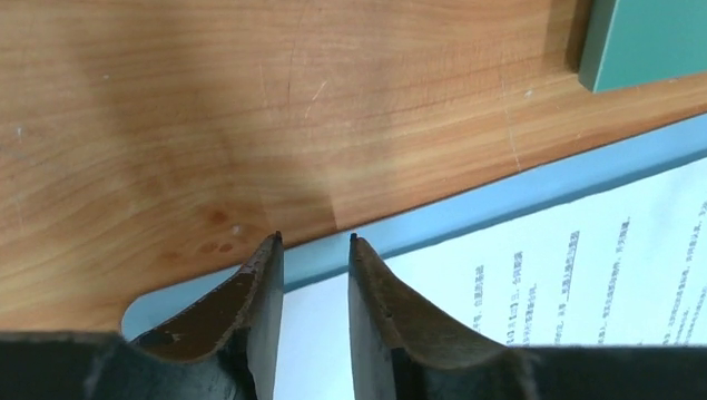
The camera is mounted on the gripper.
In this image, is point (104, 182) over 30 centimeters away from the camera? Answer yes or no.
no
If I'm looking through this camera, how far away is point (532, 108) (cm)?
That's 16.6 centimeters.
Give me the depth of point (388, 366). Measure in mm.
Approximately 74 millimeters.
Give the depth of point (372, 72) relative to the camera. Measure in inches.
Close to 5.5 inches.
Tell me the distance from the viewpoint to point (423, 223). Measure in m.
It's about 0.171 meters away.
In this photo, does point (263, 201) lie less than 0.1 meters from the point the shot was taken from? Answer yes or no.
no
